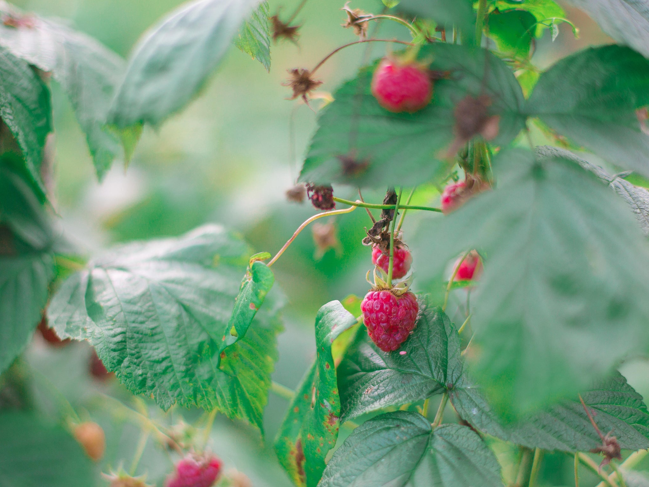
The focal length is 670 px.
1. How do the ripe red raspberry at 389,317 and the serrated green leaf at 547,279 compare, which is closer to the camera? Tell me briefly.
Should be the serrated green leaf.
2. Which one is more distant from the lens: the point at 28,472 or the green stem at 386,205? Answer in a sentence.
That's the point at 28,472.
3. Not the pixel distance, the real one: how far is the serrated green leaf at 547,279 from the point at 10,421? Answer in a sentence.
I get 27.6 cm.
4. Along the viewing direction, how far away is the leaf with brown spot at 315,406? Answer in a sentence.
I'd say 23.3 cm.
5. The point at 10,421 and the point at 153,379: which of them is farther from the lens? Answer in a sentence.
That would be the point at 10,421.
